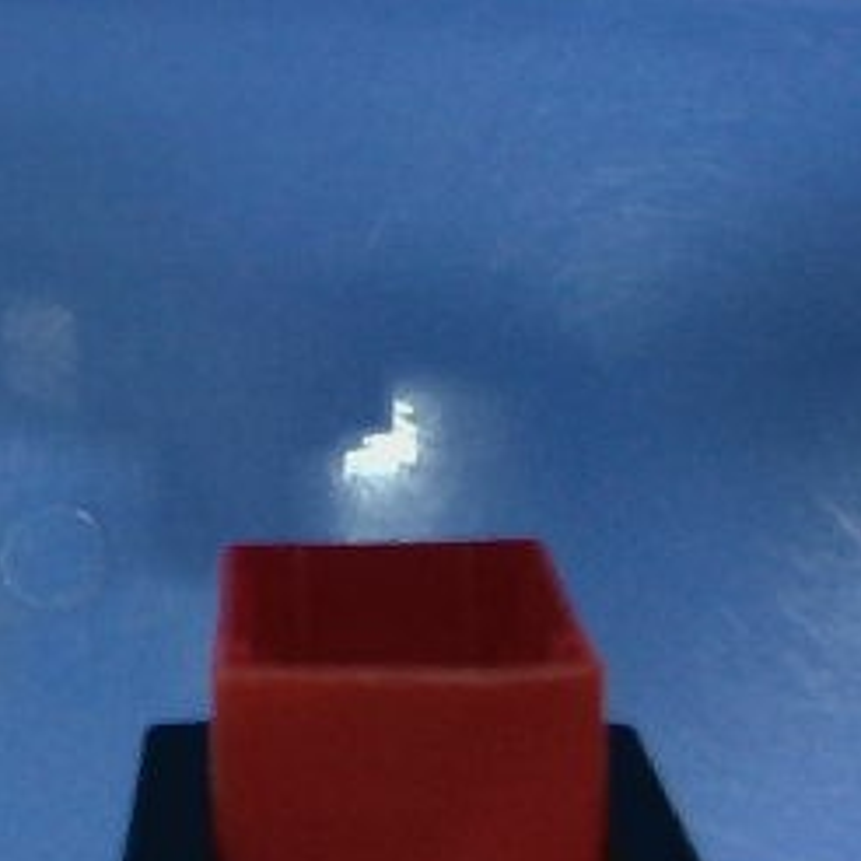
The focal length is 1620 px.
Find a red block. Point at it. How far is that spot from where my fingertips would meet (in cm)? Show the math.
Where the fingertips would meet: pixel (407, 808), depth ≈ 16.0 cm
Red block: pixel (407, 726), depth ≈ 12.9 cm
Ahead = object depth - fingertip depth = 12.9 - 16.0 = -3.1 cm
Right of the fingertips ≈ -0.2 cm
Down from the fingertips ≈ -1.8 cm
Straight-line distance = √(ahead² + right² + down²) = √((-3.1)² + (-0.2)² + (-1.8)²) = 3.6 cm
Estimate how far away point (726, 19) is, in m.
0.246
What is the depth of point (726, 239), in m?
0.250
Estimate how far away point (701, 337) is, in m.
0.251
